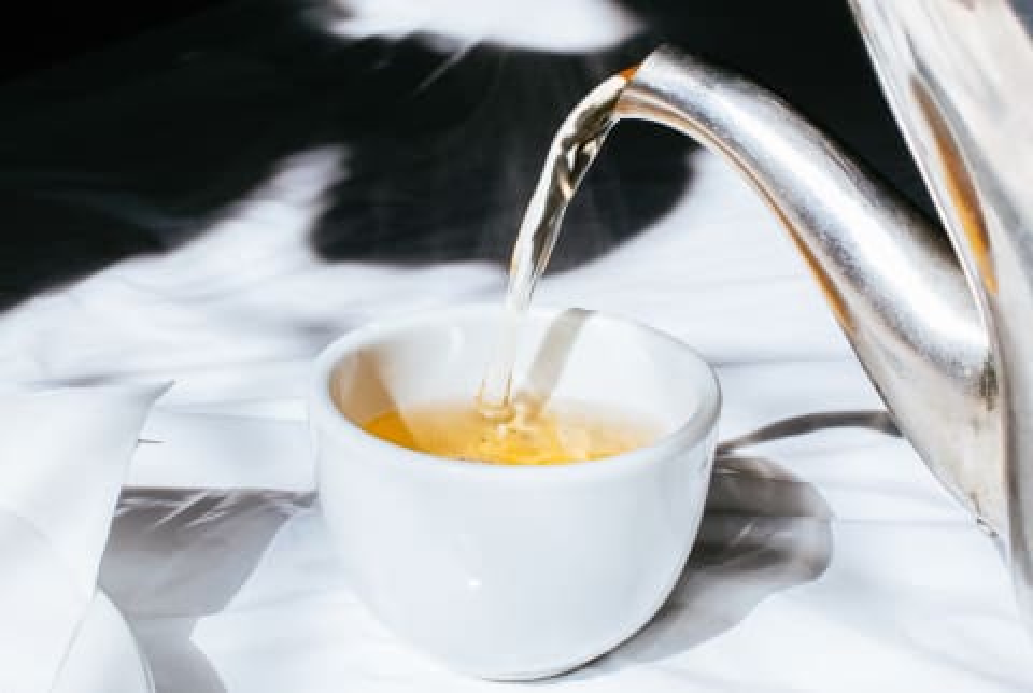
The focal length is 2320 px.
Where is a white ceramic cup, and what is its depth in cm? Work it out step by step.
Pixel: (513, 521)
Opposite edges: (319, 478), (702, 500)
Size in pixels = sqrt((702 - 319)^2 + (500 - 478)^2) = 384 px
Actual size: about 8.1 cm
Depth = focal length * actual size / size in pixels = 2320 * 8.1 / 384 = 48.9 cm
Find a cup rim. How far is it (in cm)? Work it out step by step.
Pixel: (480, 468)
Opposite edges: (308, 390), (717, 416)
Size in pixels = sqrt((717 - 308)^2 + (416 - 390)^2) = 410 px
Actual size: about 8.8 cm
Depth = focal length * actual size / size in pixels = 2320 * 8.8 / 410 = 49.8 cm
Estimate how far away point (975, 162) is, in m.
0.42
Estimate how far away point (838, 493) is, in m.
0.59
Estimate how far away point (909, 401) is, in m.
0.48
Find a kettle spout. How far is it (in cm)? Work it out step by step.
Pixel: (857, 267)
Opposite edges: (668, 48), (1003, 526)
Size in pixels = sqrt((1003 - 668)^2 + (526 - 48)^2) = 584 px
Actual size: about 12.0 cm
Depth = focal length * actual size / size in pixels = 2320 * 12.0 / 584 = 47.7 cm
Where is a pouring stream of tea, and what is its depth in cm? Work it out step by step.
Pixel: (547, 229)
Opposite edges: (483, 414), (629, 69)
Size in pixels = sqrt((629 - 483)^2 + (414 - 69)^2) = 375 px
Actual size: about 8.6 cm
Depth = focal length * actual size / size in pixels = 2320 * 8.6 / 375 = 53.2 cm
